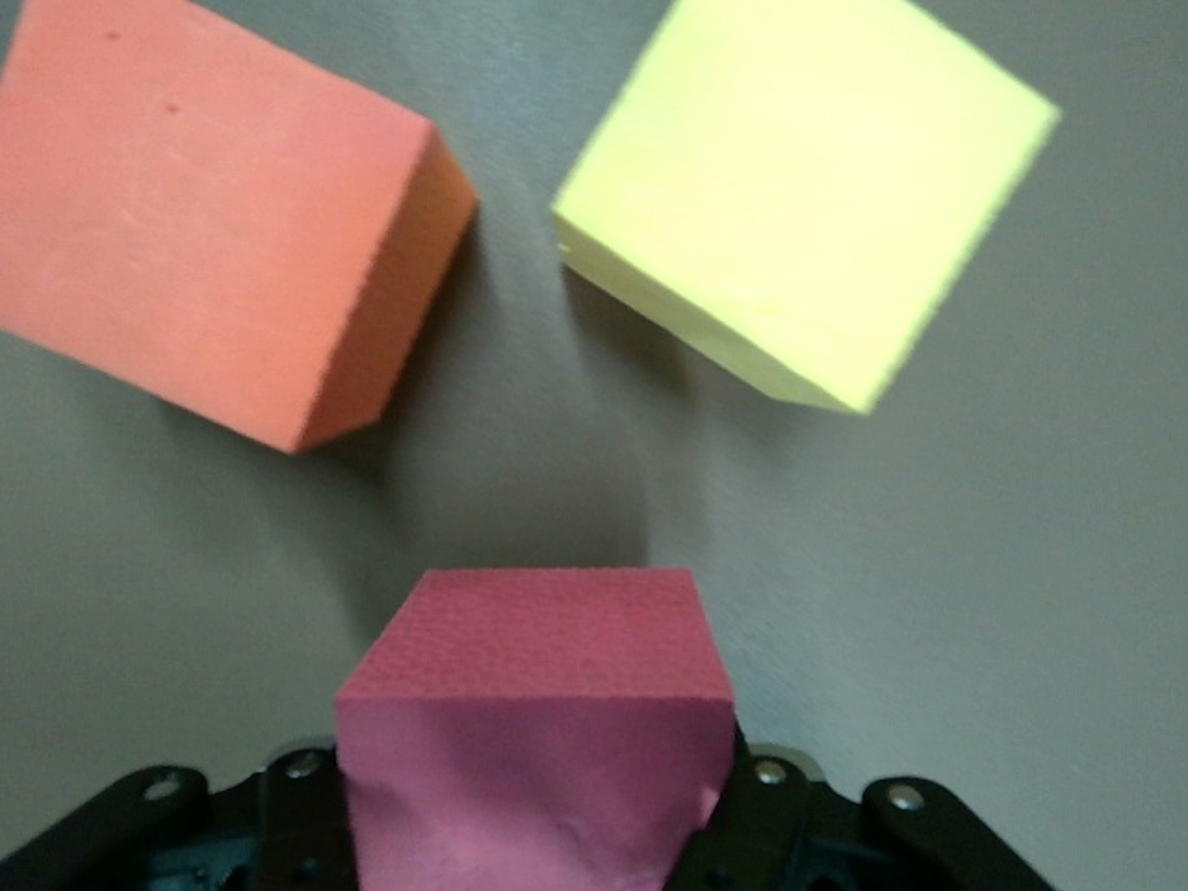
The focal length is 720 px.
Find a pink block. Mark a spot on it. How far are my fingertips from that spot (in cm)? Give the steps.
Where the fingertips would meet: at (554, 725), depth ≈ 16.4 cm
Pink block: at (539, 715), depth ≈ 10.9 cm
Ahead = object depth - fingertip depth = 10.9 - 16.4 = -5.5 cm
Right of the fingertips ≈ 0.1 cm
Down from the fingertips ≈ -2.2 cm
Distance = √(ahead² + right² + down²) = √((-5.5)² + 0.1² + (-2.2)²) = 5.9 cm
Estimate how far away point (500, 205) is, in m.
0.17
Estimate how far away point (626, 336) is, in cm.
17.8
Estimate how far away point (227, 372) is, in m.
0.12
